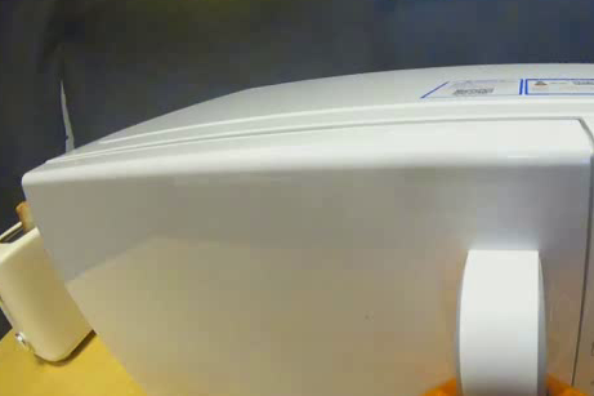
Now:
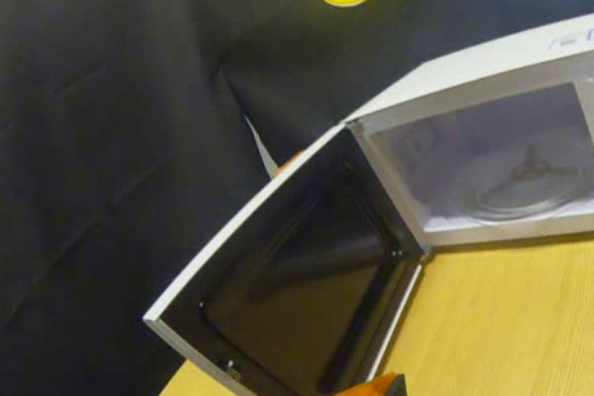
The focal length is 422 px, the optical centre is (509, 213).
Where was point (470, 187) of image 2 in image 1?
hidden
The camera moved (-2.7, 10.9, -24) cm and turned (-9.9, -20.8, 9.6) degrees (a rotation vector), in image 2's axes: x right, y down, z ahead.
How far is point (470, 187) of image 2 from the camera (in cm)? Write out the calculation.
In image 1: hidden, so can't triangulate
Depth ≈ 57.2 cm
